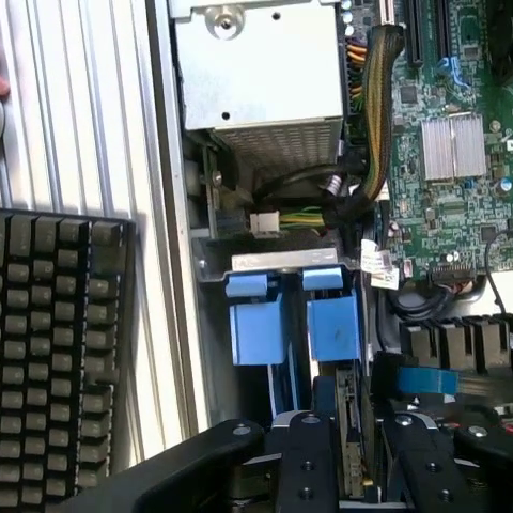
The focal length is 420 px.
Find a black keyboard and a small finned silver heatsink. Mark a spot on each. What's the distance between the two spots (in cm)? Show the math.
Black keyboard: pixel (55, 278), depth ≈ 30.6 cm
Small finned silver heatsink: pixel (451, 141), depth ≈ 30.2 cm
Gap in the image plane ≈ 30.6 cm
Depth gap = 30.6 - 30.2 = 0.4 cm
Total distance = √(gap in the image plane² + depth gap²) = √(30.6² + 0.4²) = 30.6 cm
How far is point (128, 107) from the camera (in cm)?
33.4
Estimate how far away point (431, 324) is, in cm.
26.5
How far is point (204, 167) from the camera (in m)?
0.189
